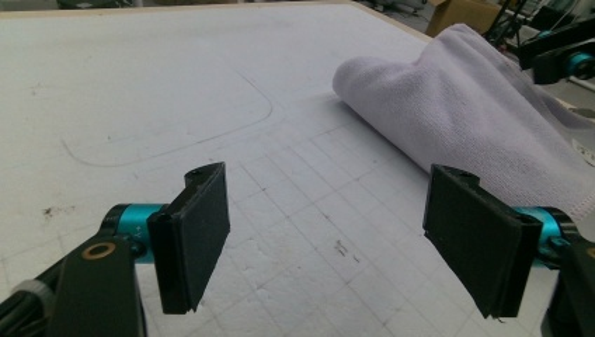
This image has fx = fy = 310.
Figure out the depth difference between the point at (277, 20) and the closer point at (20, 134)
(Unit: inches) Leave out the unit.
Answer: 8.9
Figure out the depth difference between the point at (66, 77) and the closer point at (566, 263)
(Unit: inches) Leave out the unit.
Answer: 6.4
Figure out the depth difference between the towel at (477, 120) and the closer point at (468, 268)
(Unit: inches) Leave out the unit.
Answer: 4.8
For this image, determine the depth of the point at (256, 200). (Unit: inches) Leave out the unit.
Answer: 7.0
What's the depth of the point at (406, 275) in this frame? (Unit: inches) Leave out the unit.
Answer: 6.3
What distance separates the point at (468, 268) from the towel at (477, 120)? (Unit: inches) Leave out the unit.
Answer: 6.1
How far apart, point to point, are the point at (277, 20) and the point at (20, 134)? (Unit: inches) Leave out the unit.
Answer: 12.5
